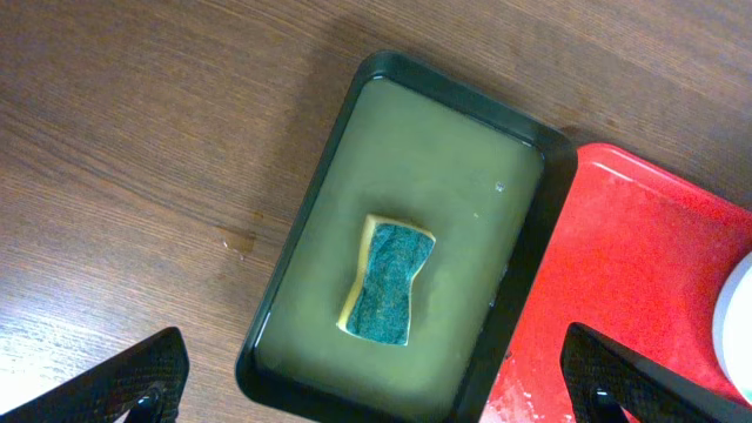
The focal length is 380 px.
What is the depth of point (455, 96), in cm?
30.7
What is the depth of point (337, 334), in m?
0.31
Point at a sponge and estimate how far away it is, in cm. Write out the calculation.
Position in the image: (395, 242)
Opposite edges: (370, 340), (402, 222)
Span in the image = sqrt((402 - 370)^2 + (340 - 222)^2) = 122 px
True span ≈ 9.2 cm
Depth = focal length * true span / span in the image = 380 * 9.2 / 122 = 28.7 cm
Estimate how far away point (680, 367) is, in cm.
36.0
